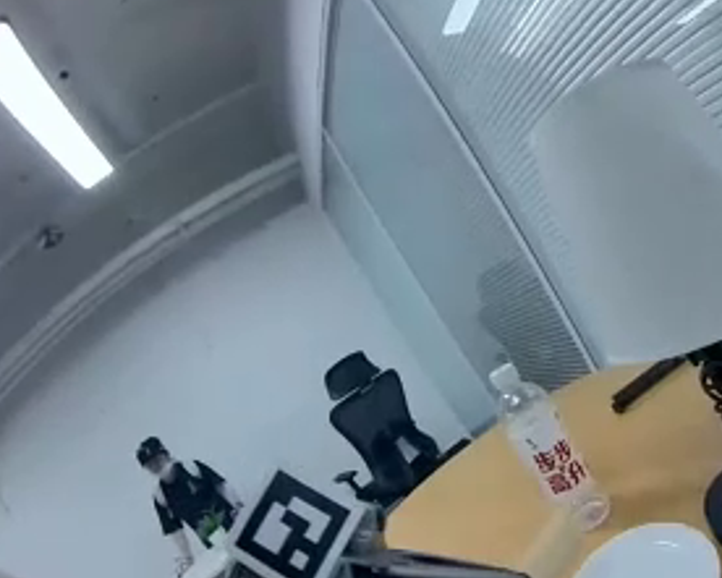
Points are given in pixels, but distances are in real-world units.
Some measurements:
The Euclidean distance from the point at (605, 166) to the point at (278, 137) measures 3.51 metres.
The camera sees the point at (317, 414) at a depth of 3.33 metres.
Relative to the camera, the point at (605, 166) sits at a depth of 0.20 metres.
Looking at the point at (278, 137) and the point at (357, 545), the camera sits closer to the point at (357, 545).
